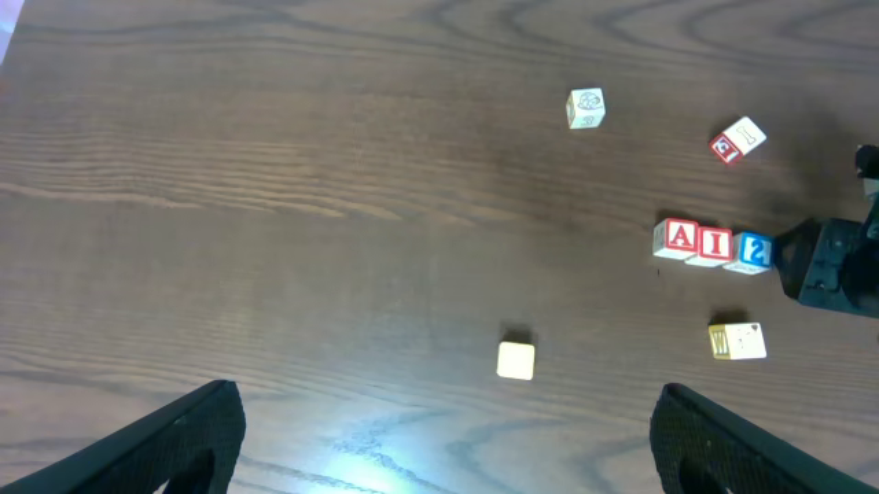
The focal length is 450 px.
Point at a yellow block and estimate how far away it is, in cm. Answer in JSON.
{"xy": [515, 360], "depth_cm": 39.3}
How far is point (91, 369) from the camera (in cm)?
44.7
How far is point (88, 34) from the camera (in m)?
0.54
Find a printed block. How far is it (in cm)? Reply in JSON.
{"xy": [738, 340], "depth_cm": 38.4}
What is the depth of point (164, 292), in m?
0.46
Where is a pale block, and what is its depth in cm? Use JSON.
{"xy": [587, 107], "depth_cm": 44.4}
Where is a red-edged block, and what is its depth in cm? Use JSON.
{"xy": [738, 142], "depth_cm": 42.7}
